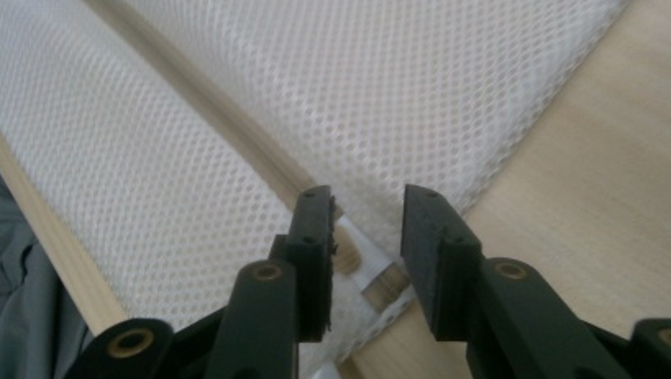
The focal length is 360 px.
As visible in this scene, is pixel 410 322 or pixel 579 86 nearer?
pixel 410 322

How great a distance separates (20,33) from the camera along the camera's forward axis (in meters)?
0.20

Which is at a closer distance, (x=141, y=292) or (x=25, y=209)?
(x=141, y=292)

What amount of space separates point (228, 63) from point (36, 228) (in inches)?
4.83

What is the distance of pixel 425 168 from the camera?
0.12 meters

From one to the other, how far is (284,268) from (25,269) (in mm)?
266

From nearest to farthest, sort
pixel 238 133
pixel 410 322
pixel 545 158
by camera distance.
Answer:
pixel 410 322
pixel 545 158
pixel 238 133

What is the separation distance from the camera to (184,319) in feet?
0.36

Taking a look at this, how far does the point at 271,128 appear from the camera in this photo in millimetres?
149

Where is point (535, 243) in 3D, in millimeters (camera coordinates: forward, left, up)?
(128, -72, -20)

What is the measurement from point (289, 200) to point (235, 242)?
2.2 cm

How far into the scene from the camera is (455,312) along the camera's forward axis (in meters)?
0.07

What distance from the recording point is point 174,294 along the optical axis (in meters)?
0.12

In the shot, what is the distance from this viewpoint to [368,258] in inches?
4.58

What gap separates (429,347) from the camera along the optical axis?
0.11m

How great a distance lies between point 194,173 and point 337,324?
78 mm

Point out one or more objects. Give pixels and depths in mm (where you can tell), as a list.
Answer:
- mesh [315,84]
- zipper strip [209,109]: 160 mm

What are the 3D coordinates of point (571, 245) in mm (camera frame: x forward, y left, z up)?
(126, -84, -20)
